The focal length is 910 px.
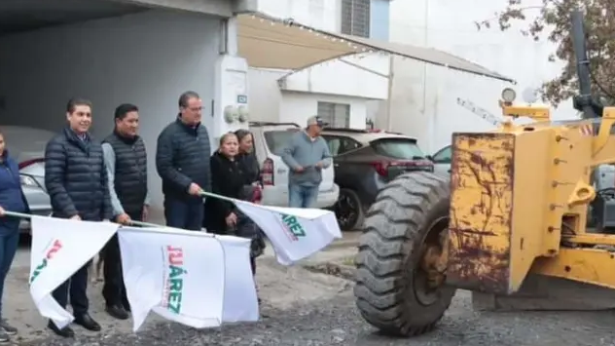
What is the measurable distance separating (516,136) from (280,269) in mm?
4548

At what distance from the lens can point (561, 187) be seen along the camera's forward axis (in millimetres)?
5558

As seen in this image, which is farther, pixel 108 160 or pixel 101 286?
pixel 101 286

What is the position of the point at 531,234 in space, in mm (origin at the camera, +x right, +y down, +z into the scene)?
(1312, 360, 5415)

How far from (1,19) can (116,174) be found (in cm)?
660

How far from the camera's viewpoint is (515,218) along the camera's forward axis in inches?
208

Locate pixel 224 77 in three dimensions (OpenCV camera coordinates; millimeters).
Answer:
(-980, -1123, 10644)

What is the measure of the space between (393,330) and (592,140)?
1810 mm

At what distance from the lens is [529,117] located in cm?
636

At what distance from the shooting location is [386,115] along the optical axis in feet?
80.5

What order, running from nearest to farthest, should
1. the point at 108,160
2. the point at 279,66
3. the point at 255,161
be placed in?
the point at 108,160 → the point at 255,161 → the point at 279,66

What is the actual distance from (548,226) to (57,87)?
9.19 metres

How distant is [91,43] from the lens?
40.7ft

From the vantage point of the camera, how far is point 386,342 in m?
6.32

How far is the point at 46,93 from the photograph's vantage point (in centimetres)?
1326

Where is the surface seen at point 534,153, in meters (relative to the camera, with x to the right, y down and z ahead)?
(1.32, -0.11, 5.39)

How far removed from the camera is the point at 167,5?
32.0ft

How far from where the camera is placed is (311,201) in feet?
36.1

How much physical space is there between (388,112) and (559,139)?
62.6ft

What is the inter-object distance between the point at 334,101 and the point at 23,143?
11.9 metres

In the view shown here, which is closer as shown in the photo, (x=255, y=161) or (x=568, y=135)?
(x=568, y=135)

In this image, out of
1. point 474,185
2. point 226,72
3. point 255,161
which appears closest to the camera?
point 474,185

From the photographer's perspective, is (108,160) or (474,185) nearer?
(474,185)
